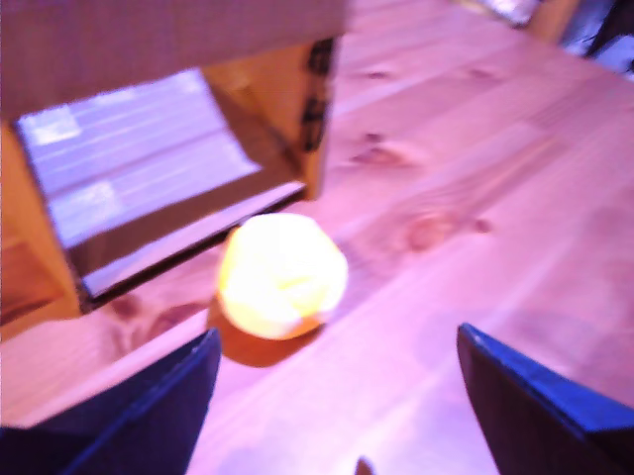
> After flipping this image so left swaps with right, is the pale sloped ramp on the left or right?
Right
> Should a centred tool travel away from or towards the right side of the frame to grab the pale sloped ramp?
Away from
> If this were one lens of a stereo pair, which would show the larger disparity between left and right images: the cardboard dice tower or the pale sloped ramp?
The cardboard dice tower
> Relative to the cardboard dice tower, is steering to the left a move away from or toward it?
Toward
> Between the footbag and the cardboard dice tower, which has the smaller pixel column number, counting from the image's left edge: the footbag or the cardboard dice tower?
The cardboard dice tower
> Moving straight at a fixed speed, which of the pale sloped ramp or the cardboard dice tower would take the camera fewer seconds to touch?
The cardboard dice tower
